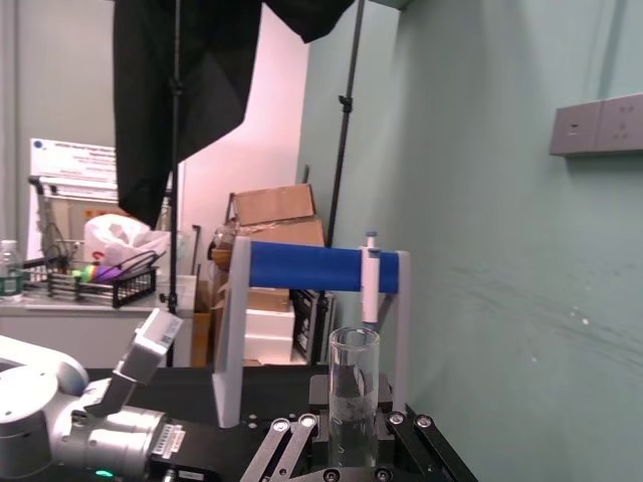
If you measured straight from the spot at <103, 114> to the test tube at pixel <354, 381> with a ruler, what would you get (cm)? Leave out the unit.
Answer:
288.9
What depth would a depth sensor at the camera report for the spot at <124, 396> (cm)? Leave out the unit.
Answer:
31.3
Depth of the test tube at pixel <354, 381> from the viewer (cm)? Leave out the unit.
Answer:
14.3
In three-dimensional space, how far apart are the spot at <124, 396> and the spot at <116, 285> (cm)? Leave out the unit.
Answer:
94.6
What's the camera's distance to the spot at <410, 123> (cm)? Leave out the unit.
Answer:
132.0
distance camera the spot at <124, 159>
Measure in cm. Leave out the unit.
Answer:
105.8
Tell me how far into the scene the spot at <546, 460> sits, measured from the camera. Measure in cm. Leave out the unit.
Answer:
75.4
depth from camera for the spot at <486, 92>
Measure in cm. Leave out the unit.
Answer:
97.6
